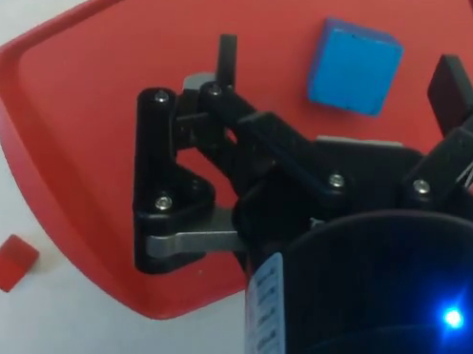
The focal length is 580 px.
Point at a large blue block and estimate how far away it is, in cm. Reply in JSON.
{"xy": [355, 67], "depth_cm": 37.3}
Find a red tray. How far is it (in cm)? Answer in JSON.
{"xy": [186, 21], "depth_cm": 41.8}
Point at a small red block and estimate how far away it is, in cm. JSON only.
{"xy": [9, 263], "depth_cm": 46.7}
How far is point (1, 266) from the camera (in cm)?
46.6
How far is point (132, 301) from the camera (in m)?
0.482
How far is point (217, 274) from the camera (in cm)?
48.9
